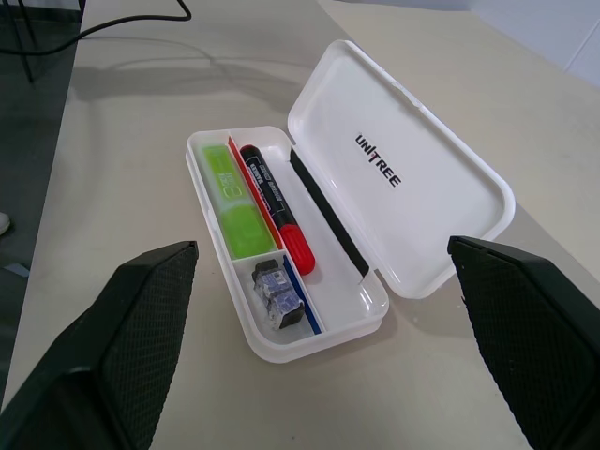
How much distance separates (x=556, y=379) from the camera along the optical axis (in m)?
0.062

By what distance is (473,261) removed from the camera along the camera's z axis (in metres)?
0.091

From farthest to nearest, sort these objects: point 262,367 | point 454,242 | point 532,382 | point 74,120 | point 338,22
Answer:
point 338,22 > point 74,120 > point 262,367 > point 454,242 > point 532,382

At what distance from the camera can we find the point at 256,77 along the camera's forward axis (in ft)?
1.387

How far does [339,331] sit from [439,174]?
0.349ft

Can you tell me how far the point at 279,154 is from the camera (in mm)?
329

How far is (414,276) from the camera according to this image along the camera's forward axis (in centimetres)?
22.5

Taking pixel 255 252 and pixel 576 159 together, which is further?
pixel 576 159

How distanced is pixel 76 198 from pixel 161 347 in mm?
235

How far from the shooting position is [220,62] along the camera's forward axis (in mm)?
431

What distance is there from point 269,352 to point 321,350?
0.031m

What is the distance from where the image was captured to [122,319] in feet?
0.202

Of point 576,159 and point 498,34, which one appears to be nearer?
point 576,159

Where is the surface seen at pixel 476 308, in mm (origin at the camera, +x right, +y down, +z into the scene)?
(44, 21, 89)

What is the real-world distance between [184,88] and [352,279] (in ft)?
0.887

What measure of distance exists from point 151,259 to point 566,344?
7.9 centimetres

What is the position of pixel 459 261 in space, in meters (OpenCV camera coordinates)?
(0.044, 0.010, 0.099)

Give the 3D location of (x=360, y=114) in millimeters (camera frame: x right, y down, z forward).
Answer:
(47, -77, 265)

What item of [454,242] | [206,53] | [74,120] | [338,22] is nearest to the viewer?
[454,242]

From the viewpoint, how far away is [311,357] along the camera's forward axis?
0.216m

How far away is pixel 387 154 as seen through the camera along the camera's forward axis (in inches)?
9.61

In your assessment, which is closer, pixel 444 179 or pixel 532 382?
pixel 532 382

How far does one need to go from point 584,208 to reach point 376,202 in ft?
0.835
